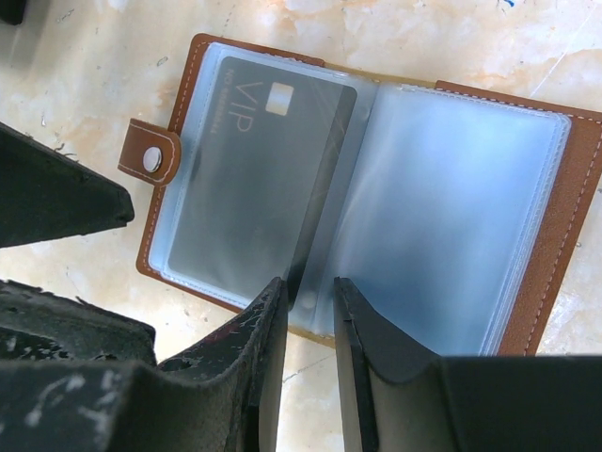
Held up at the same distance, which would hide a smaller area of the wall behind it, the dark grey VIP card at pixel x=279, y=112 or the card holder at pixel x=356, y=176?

The dark grey VIP card.

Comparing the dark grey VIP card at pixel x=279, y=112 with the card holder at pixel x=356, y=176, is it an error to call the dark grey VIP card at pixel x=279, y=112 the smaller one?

No.

